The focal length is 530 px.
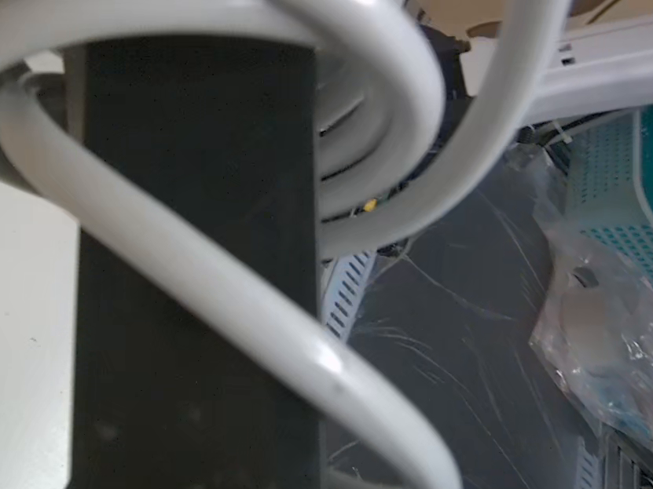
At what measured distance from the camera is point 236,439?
68 millimetres

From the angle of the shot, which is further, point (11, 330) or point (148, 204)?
point (11, 330)

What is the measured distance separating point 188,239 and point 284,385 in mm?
22

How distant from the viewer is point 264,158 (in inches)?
2.73

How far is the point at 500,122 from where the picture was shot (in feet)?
0.301

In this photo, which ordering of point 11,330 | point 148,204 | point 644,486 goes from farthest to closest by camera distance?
point 644,486 → point 11,330 → point 148,204

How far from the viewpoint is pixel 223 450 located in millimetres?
68

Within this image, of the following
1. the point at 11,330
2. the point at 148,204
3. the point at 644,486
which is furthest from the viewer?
the point at 644,486

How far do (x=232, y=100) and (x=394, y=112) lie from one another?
0.081ft

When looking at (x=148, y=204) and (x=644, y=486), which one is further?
(x=644, y=486)

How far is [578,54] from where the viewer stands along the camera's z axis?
0.415 metres

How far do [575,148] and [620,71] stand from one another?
474mm

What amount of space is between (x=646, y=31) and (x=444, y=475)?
41.7 cm

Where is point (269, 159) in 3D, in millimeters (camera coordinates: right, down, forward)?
(-8, -11, 70)

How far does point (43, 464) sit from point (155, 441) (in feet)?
0.971

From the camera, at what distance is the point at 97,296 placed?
64mm

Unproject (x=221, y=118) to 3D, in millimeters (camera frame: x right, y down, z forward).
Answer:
(-14, -16, 68)

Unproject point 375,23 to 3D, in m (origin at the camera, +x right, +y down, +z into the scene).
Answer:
(0.006, -0.026, 0.067)

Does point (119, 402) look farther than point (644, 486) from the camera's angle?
No

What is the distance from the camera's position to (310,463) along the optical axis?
0.070 m

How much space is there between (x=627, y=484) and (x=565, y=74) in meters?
0.524

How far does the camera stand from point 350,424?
0.073m

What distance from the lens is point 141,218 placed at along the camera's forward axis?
62mm
